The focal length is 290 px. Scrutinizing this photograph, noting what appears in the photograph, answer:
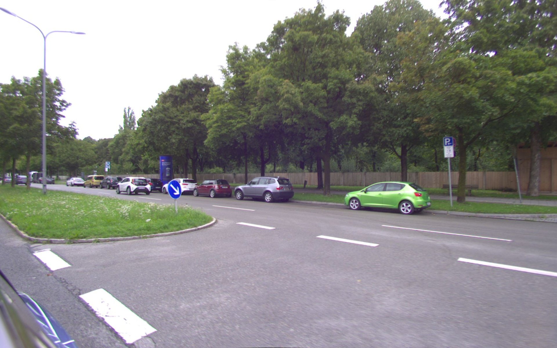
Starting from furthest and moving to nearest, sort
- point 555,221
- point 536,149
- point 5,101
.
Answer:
point 536,149 > point 5,101 > point 555,221

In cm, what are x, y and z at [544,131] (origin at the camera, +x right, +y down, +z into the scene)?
(1643, -243, 1760)

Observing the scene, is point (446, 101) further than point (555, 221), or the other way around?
point (446, 101)

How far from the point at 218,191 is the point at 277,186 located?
19.8ft

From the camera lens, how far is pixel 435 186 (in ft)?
103

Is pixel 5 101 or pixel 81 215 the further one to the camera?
pixel 5 101

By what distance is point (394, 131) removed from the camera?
61.7 ft

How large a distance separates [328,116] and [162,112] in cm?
1644

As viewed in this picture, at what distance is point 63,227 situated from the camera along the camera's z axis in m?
6.90

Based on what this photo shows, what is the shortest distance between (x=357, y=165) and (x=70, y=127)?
30788 mm

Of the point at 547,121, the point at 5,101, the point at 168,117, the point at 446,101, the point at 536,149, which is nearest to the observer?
the point at 446,101

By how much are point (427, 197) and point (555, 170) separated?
1567cm

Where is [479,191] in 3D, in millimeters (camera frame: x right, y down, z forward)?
(16603, 1476, 23368)

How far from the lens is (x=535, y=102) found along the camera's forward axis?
12727 mm

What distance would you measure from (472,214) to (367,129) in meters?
9.57

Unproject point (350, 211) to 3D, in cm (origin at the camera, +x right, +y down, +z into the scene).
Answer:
(360, 178, 1360)

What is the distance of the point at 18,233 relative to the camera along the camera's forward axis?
7.17 m

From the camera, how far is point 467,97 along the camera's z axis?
37.8 feet

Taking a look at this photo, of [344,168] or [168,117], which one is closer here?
[168,117]

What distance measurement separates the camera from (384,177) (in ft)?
115

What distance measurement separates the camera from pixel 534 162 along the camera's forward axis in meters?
18.2

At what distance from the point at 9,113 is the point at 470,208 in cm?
2867

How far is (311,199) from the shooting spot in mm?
18780
